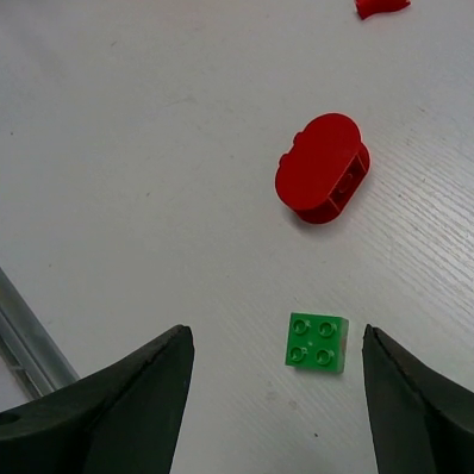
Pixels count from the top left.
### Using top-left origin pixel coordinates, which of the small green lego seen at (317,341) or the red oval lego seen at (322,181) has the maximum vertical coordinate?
the small green lego

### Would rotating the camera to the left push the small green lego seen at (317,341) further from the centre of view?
yes

